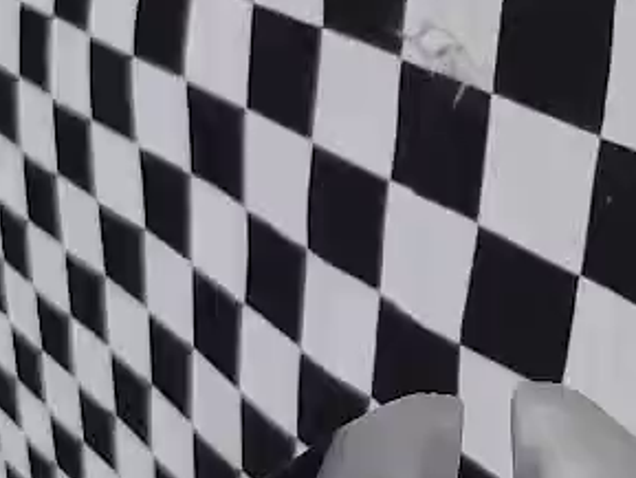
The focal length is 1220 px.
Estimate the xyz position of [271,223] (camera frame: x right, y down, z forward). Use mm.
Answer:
(-8, -3, 221)

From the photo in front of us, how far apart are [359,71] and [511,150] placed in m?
0.034

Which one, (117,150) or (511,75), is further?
(117,150)

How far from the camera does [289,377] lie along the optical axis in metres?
0.226

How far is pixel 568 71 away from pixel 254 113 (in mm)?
75

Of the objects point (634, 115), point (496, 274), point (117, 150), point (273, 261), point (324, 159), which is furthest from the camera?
point (117, 150)

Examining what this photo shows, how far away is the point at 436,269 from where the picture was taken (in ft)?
0.613

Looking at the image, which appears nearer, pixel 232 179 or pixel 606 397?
pixel 606 397

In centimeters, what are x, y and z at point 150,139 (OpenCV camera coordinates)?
(-3.5, -2.1, 25.1)

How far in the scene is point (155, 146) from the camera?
0.251 meters

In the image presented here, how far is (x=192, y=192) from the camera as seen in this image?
244 millimetres

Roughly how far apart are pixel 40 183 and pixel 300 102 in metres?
0.120

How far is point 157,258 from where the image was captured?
263 millimetres

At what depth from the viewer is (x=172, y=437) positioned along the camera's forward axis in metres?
0.278

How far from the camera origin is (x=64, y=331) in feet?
1.031

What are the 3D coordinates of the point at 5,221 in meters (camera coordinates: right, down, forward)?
(-0.088, -0.005, 0.329)

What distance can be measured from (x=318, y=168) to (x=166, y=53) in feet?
0.166

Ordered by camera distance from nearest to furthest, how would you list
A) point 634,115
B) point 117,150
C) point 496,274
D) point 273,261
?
point 634,115 → point 496,274 → point 273,261 → point 117,150

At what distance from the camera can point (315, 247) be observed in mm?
211

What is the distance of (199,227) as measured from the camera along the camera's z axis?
0.244m

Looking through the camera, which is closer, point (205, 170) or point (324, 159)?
point (324, 159)

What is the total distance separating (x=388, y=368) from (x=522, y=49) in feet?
0.211
